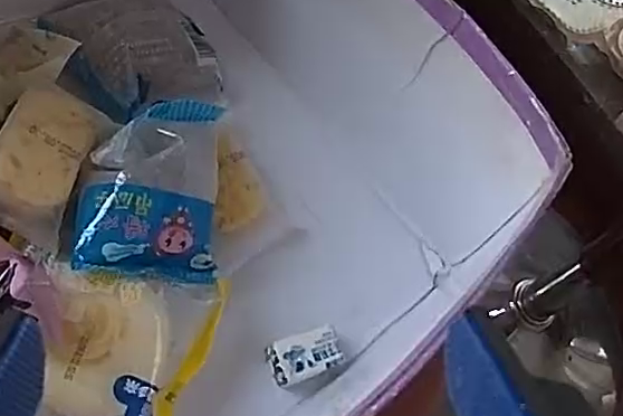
| the blue-white packet seen at [147, 190] breadth | 6.1 centimeters. |
| the blue-white packet seen at [147, 190] depth estimate | 29.6 centimeters. |
| the purple-rimmed box seen at [408, 154] depth value | 35.5 centimeters. |
| line length the purple-rimmed box seen at [408, 154] to the blue-white packet seen at [147, 190] | 14.1 centimeters. |
